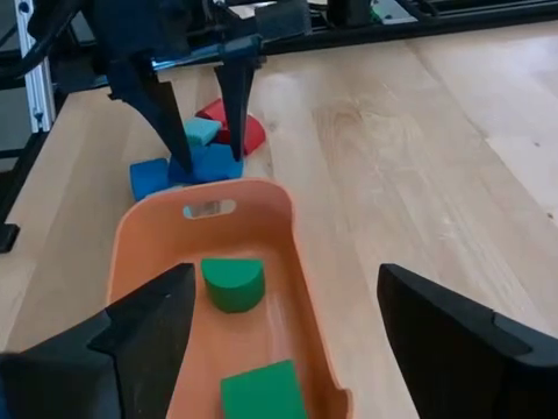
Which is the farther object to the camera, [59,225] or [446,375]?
[59,225]

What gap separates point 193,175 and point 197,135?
1.92 inches

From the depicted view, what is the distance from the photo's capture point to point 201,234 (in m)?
0.25

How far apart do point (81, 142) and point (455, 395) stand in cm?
38.7

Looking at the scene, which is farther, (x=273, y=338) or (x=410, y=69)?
(x=410, y=69)

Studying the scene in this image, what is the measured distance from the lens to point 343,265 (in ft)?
0.84

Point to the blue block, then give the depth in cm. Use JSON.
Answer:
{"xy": [214, 163], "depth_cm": 30.2}

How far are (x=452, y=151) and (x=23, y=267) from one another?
35.4 centimetres

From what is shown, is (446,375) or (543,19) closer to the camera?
(446,375)

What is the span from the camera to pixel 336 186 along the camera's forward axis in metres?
0.31

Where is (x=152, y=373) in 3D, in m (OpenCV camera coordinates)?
(-0.025, 0.033, 0.073)

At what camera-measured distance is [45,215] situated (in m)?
0.30

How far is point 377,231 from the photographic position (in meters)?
0.28

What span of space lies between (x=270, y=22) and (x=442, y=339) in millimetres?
211

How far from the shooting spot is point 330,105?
391mm

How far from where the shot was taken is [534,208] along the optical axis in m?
0.28

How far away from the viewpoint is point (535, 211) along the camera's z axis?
0.28m

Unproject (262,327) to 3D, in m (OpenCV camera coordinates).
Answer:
(-0.010, 0.071, 0.227)
